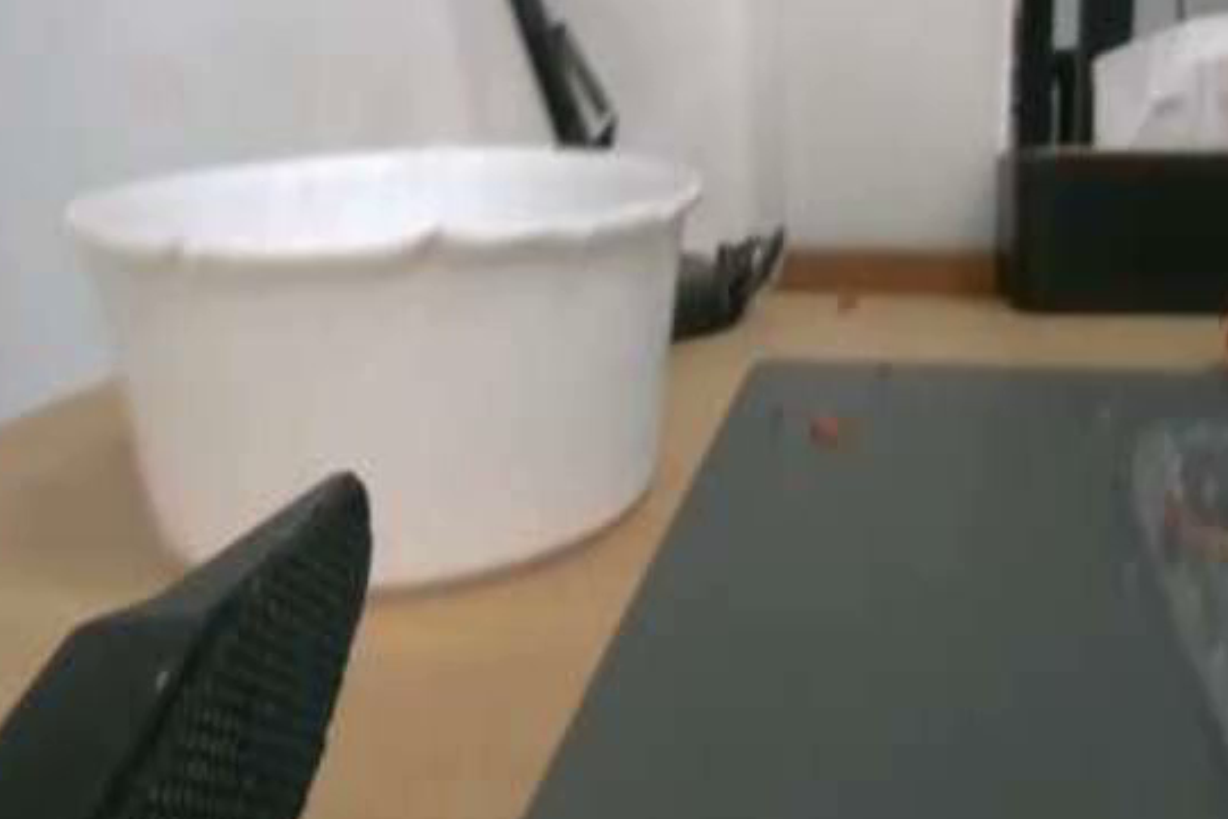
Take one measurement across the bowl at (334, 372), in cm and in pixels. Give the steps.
Real size ≈ 18.6 cm
Opposite edges: (126, 390), (669, 345)
Apparent size = sqrt((669 - 126)^2 + (390 - 345)^2) = 545 px
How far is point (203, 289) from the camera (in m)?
0.338
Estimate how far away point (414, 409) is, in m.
0.347
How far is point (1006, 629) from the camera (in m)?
0.339
